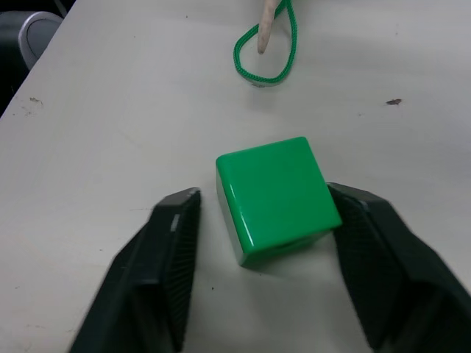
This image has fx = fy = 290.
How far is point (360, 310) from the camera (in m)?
0.08
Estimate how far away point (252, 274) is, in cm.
9.1
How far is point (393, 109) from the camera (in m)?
0.12
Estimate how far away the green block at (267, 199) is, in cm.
8.8
